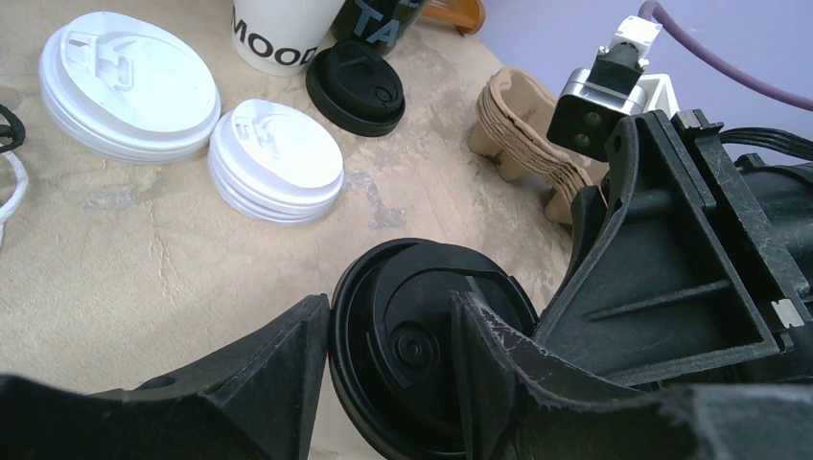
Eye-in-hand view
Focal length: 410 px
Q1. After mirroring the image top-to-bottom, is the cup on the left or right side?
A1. left

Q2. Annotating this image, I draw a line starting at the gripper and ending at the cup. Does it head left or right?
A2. left

